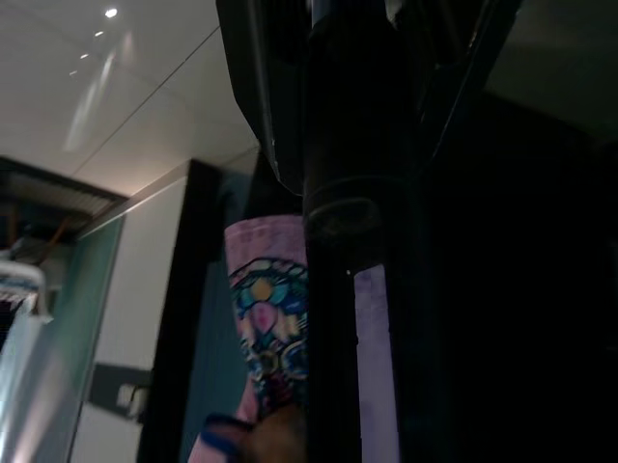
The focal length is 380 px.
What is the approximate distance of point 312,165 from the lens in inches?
2.70

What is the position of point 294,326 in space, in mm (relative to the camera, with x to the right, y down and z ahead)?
(-23, 116, 505)

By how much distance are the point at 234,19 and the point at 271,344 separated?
0.487 meters

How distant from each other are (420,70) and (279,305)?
0.462m

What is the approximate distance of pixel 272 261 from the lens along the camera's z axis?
514mm

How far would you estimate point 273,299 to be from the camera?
0.511 meters

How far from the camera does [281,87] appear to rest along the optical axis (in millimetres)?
65

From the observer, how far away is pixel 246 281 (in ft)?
1.729

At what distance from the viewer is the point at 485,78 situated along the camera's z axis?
66mm

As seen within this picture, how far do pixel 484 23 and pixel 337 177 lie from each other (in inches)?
1.27

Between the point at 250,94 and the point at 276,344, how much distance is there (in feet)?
1.555

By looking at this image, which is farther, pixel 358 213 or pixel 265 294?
pixel 265 294

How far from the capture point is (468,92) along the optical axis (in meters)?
0.067

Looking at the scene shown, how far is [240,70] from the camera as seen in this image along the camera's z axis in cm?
6.5

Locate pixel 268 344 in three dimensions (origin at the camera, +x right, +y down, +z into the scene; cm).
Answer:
(-5.8, 14.3, 51.3)

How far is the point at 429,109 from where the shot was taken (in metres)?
0.068

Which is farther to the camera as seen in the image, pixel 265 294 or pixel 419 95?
pixel 265 294

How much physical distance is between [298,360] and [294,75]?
18.96 inches

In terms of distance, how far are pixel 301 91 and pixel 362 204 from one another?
2.3cm

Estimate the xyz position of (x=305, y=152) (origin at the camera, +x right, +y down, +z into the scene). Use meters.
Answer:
(-0.001, -0.016, 0.073)
